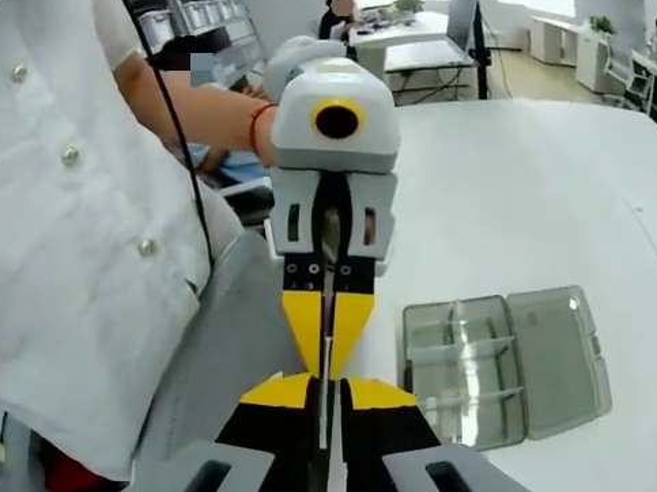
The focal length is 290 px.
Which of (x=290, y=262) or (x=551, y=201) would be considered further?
(x=551, y=201)

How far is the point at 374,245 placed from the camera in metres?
0.163

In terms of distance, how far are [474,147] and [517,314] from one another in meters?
0.389

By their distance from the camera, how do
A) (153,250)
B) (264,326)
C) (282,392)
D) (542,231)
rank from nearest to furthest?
(282,392)
(153,250)
(264,326)
(542,231)

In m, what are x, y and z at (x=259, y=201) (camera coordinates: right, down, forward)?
(-0.264, -0.169, 1.067)

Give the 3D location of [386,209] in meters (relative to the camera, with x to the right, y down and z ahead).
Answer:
(0.036, -0.022, 0.172)

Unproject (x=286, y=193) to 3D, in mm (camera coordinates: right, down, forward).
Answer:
(-26, -32, 173)

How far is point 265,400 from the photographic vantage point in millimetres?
80

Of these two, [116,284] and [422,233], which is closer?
[116,284]

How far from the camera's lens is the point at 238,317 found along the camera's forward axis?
0.267 m

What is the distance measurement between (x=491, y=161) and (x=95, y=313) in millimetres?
611

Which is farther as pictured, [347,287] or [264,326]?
[264,326]

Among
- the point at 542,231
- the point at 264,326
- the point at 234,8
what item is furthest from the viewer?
the point at 234,8

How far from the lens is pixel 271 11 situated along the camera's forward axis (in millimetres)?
2519

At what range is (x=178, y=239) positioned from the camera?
20.4 cm

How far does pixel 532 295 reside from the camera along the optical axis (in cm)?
26.2

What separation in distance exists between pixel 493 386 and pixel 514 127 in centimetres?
58.6

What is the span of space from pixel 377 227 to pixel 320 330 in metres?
0.068

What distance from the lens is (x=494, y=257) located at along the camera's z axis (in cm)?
34.7

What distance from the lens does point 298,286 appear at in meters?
0.149

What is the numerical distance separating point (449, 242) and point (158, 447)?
417 millimetres

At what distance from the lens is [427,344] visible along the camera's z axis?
0.300 metres

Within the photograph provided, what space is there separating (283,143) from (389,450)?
157 millimetres
